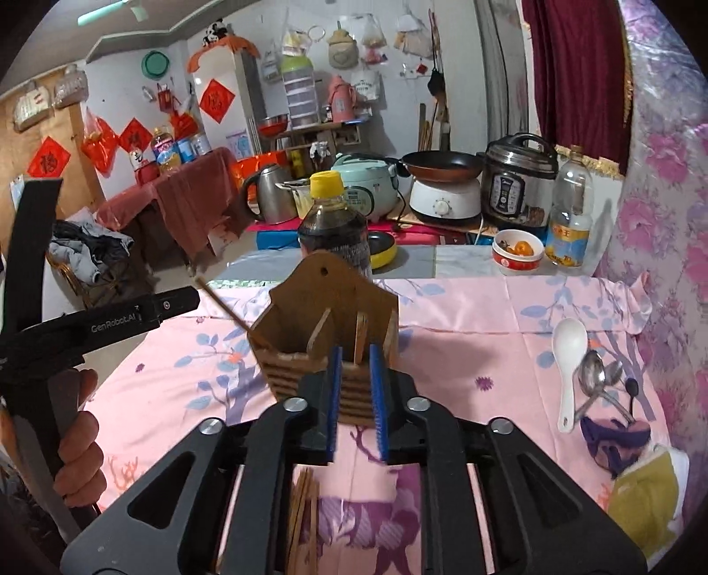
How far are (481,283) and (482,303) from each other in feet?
0.173

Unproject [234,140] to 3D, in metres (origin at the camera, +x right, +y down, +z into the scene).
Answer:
(-1.063, -1.258, 2.006)

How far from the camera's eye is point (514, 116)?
1.236m

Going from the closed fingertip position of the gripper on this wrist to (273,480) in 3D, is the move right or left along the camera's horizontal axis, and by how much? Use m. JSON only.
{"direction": "left", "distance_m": 0.019}

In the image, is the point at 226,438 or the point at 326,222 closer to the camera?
the point at 226,438

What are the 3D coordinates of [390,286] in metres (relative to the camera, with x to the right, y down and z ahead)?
(0.069, 0.008, 0.522)

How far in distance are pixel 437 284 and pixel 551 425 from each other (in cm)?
33.4

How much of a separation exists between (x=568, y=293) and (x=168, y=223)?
6.128ft

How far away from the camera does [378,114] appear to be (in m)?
1.957

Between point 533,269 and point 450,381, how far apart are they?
0.329 metres

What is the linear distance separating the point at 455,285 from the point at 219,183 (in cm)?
191.3

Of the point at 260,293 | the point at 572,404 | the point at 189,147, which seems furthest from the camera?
the point at 189,147

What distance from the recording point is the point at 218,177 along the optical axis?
1.745 metres

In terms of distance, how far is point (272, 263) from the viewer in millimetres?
737

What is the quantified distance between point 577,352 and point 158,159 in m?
2.071

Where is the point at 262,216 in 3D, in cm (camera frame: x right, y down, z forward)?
(-36.3, -26.0, 100.2)

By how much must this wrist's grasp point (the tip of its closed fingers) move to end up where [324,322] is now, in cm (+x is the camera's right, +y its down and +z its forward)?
(-3.2, 0.3, 14.2)

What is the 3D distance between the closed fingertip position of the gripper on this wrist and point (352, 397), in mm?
162

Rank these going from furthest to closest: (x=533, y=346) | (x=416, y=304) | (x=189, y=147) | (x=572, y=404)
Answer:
1. (x=189, y=147)
2. (x=416, y=304)
3. (x=533, y=346)
4. (x=572, y=404)

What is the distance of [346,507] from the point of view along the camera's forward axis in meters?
0.207

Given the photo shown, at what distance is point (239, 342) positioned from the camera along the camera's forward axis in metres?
0.444

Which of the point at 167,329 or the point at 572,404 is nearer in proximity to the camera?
the point at 572,404

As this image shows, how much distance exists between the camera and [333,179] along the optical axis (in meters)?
0.254

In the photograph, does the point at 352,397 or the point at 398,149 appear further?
the point at 398,149

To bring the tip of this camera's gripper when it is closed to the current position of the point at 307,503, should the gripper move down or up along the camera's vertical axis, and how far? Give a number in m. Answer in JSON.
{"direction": "down", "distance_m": 0.194}

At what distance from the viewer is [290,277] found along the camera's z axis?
0.280 m

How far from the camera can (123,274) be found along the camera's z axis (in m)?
1.422
